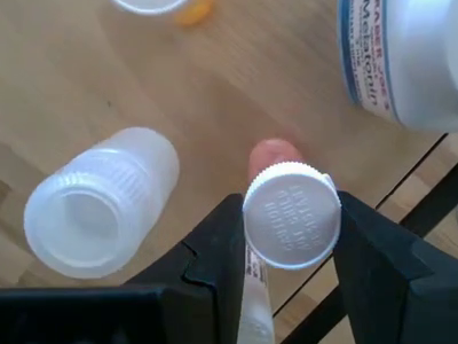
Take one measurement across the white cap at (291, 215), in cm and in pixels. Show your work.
Real span ≈ 2.4 cm
Edge pixels: (244, 215), (340, 215)
Span in the image = 340 - 244 = 96 px
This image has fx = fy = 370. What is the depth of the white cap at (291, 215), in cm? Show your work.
Depth = focal length * real span / span in the image = 370 * 2.4 / 96 = 9.2 cm
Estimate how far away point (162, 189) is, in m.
0.12
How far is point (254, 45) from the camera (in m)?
0.15
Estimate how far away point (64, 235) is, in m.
0.10
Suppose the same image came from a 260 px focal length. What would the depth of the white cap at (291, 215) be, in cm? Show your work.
Depth = focal length * real span / span in the image = 260 * 2.4 / 96 = 6.5 cm
